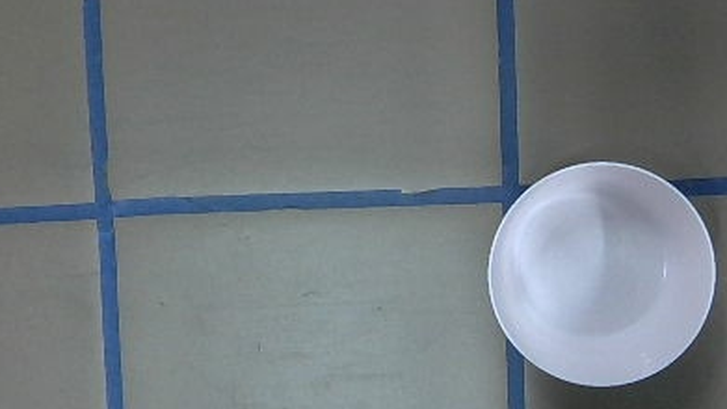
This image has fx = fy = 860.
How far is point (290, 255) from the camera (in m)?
0.508
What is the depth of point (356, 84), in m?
0.501
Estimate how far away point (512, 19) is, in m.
0.495
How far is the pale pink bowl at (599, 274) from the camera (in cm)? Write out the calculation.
Real span ≈ 12.3 cm
Edges: (488, 275), (716, 275)
Span in pixels = 716 − 488 = 228 px
Distance = focal length × real span ÷ span in pixels = 860 × 12.3 ÷ 228 = 46.4 cm
